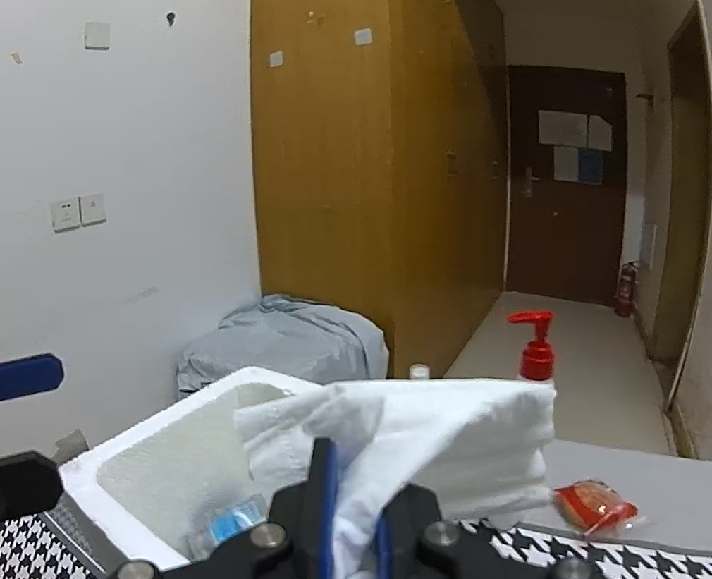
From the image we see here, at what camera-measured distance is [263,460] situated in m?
0.129

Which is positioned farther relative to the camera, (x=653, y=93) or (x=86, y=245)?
(x=653, y=93)

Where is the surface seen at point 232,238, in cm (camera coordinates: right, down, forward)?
(-46.0, -19.9, 157.5)

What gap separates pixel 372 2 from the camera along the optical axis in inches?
48.55

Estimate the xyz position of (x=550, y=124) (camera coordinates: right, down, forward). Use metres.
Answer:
(1.634, -1.443, 3.231)

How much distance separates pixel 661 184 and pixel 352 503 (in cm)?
316.0

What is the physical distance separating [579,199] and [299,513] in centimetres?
380.4

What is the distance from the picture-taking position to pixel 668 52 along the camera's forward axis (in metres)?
1.842

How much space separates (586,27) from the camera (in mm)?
2813

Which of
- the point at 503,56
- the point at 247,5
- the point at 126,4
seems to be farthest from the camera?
the point at 503,56

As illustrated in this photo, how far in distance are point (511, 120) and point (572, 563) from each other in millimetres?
3880

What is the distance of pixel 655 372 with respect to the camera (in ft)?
6.990

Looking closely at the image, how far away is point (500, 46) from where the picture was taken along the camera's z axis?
3012 mm

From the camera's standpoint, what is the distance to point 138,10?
102.4cm

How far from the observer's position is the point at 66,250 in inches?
38.59

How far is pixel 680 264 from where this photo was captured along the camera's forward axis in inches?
81.17

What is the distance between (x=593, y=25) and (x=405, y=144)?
9.546ft

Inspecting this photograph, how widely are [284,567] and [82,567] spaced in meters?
0.367

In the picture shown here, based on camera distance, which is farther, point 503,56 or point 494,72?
point 503,56

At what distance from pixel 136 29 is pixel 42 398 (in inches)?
44.26

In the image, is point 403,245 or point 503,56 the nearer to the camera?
point 403,245

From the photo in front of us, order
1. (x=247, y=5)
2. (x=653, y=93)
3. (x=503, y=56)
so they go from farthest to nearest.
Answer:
(x=503, y=56) → (x=653, y=93) → (x=247, y=5)

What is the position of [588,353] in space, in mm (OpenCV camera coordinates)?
(1481, 372, 2440)
